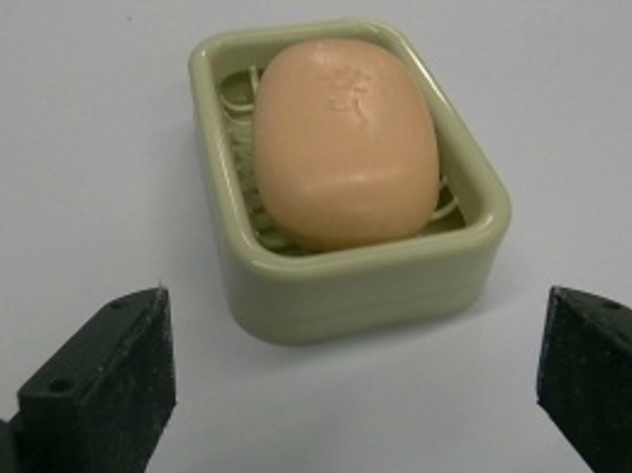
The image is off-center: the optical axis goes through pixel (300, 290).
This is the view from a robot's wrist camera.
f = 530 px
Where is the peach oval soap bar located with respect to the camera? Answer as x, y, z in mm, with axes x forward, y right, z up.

(149, 13, 42)

